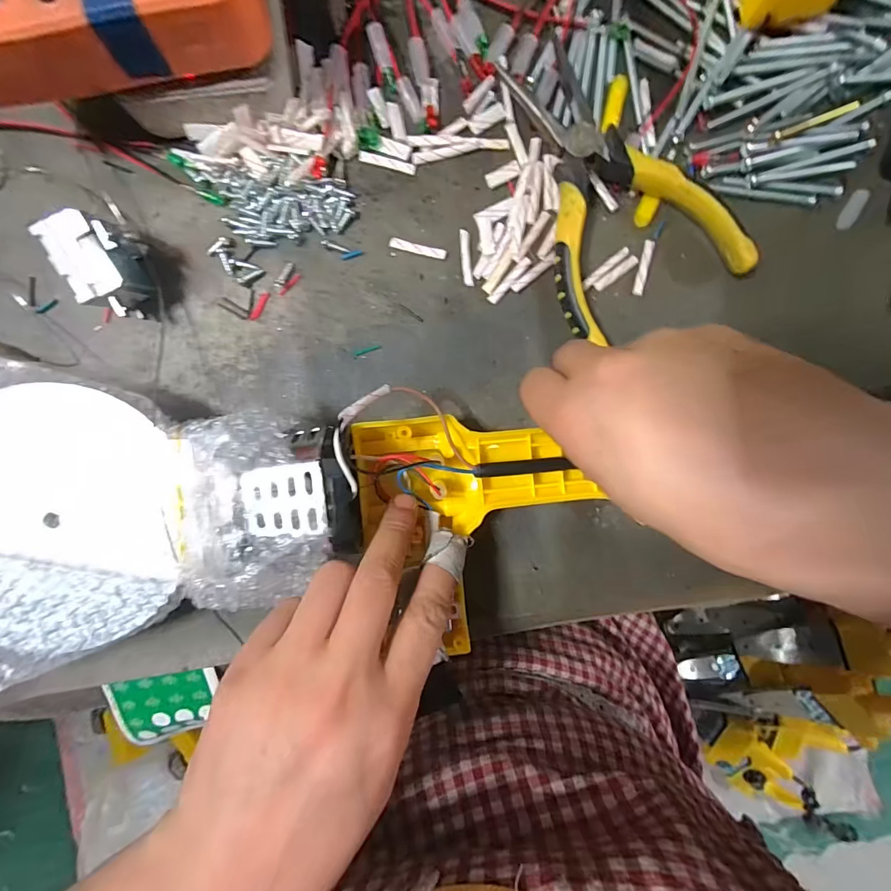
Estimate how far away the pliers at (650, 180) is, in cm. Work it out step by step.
Edge pixels: (496, 67), (753, 270)
Actual size across the line of sight: about 16.2 cm
Size in the image = sqrt((753 - 496)^2 + (270 - 67)^2) = 328 px
Focal length: about 420 px
Distance = focal length * actual size / size in the image = 420 * 16.2 / 328 = 20.7 cm
